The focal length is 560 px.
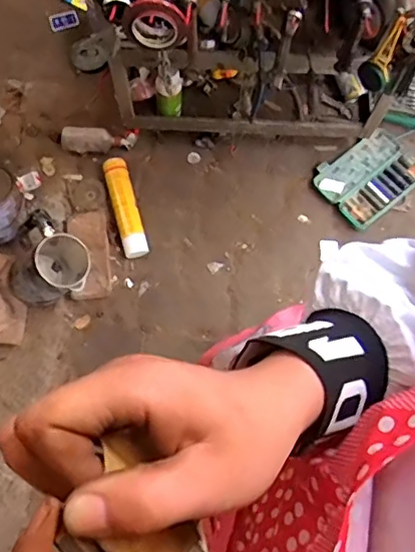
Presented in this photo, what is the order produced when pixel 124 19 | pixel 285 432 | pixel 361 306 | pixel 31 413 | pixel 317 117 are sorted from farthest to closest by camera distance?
pixel 317 117 > pixel 124 19 > pixel 361 306 > pixel 285 432 > pixel 31 413

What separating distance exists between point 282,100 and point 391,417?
1396 mm

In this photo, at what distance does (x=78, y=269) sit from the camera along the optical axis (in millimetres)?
1484

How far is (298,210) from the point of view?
1.566 m

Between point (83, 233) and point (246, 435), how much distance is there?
4.417 feet

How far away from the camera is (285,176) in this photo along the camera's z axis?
5.187ft

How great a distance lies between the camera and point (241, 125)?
152.2 centimetres

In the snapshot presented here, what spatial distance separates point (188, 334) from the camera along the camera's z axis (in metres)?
1.515

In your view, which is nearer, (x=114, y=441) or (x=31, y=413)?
(x=31, y=413)

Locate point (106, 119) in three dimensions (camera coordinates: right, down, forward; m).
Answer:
(-0.301, -0.468, 1.641)

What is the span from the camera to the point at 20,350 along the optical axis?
1470 mm

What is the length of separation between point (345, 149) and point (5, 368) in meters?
1.088

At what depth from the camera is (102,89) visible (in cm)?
162.1

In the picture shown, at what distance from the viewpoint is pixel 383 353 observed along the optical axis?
0.323m

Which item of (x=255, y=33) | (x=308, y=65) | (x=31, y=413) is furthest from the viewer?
(x=308, y=65)

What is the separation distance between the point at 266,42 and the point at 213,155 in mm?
564

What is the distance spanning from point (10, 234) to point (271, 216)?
27.88 inches

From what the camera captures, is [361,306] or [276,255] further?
[276,255]

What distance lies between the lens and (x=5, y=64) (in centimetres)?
166.9

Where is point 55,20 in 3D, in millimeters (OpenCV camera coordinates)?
(-476, -801, 1686)

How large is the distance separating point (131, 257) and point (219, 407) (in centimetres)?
134.0

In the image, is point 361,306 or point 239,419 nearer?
point 239,419

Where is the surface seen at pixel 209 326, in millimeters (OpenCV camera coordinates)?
(4, 130, 1518)
